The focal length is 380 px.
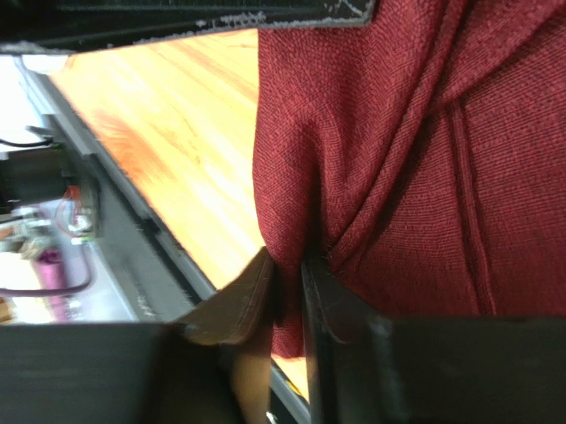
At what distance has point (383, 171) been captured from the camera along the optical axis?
0.364 feet

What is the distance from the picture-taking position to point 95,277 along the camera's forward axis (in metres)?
0.500

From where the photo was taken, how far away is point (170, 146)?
24.5cm

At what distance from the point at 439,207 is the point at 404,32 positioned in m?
0.048

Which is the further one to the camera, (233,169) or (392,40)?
(233,169)

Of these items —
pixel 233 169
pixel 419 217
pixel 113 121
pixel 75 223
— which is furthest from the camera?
pixel 75 223

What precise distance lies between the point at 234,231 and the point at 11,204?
335 mm

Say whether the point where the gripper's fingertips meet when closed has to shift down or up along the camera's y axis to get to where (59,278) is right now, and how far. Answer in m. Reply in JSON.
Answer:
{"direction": "down", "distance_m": 0.114}

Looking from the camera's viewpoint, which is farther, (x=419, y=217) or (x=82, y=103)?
(x=82, y=103)

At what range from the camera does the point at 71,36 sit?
0.076 m

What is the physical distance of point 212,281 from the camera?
0.245 m

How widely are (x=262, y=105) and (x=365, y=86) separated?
32 mm

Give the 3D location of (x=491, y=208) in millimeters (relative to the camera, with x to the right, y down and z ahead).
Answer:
(54, -1, 97)

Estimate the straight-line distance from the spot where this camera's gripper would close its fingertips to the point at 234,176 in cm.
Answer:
6.1

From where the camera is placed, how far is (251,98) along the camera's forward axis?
16.6 centimetres

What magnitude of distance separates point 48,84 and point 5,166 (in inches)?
5.68

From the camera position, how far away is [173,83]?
8.66 inches

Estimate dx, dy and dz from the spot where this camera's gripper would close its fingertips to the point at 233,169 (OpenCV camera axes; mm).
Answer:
(-27, -38, 42)

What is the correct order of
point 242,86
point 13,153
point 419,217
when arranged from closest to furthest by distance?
point 419,217 < point 242,86 < point 13,153

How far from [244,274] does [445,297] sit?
0.060 meters

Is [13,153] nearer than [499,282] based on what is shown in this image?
No

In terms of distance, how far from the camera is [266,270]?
4.60 inches

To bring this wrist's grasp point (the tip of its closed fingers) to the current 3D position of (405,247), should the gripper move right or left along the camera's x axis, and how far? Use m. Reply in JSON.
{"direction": "right", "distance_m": 0.036}

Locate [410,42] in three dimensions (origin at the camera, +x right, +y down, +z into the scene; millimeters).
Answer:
(31, -42, 92)

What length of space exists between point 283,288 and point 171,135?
5.77 inches

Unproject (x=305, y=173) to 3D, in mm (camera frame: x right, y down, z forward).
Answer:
(7, -12, 118)

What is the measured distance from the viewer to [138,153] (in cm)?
29.3
